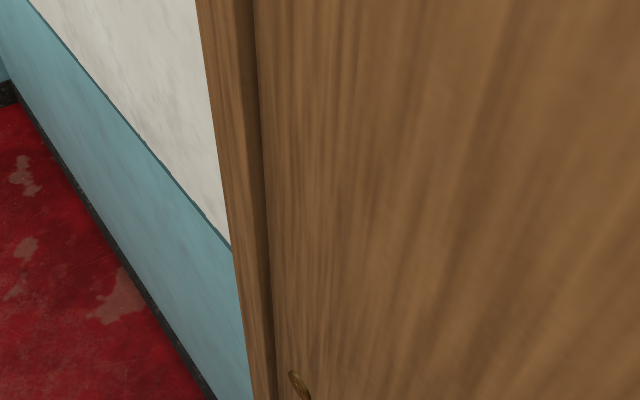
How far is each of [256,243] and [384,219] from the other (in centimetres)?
24.4

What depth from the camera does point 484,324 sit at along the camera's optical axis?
0.309 m

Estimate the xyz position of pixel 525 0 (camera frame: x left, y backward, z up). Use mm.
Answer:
(-76, -200, 74)

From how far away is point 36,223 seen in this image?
7.210ft

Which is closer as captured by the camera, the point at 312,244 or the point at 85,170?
the point at 312,244

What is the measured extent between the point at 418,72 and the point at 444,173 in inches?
2.12

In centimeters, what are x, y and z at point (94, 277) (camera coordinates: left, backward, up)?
(84.6, -202.5, -29.1)

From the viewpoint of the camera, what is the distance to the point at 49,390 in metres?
1.725

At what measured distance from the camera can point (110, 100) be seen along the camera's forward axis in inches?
38.54

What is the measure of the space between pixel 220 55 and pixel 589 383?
333mm

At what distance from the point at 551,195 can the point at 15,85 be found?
9.503ft

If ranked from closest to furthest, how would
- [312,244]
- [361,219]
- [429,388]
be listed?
[361,219] → [429,388] → [312,244]

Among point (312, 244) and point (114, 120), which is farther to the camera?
point (114, 120)

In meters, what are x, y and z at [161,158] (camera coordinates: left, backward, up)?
(0.252, -0.857, 0.066)

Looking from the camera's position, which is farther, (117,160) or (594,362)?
(117,160)

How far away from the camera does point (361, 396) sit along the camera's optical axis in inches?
20.70

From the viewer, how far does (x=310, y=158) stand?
1.351 ft

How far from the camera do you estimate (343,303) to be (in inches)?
18.17

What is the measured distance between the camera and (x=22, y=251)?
2099mm

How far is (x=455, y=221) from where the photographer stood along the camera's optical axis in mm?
290

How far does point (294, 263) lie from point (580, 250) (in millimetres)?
340

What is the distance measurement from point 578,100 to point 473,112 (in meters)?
0.052

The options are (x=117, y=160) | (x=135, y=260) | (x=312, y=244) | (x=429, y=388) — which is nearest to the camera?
(x=429, y=388)
